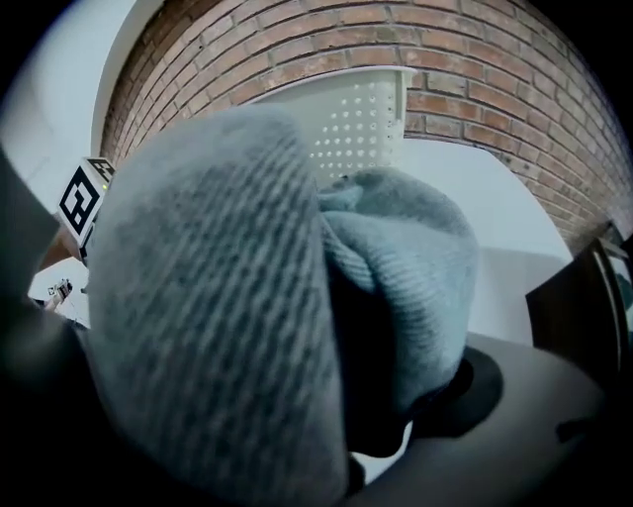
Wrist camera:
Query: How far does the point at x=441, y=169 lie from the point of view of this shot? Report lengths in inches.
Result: Approx. 9.6 in
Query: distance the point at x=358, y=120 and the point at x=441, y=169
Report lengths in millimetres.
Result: Approx. 212 mm
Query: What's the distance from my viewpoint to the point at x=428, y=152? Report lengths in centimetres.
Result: Approx. 26.3 cm
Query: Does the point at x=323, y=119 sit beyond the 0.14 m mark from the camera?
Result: Yes
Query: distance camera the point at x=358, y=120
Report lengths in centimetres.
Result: Approx. 24.5 cm
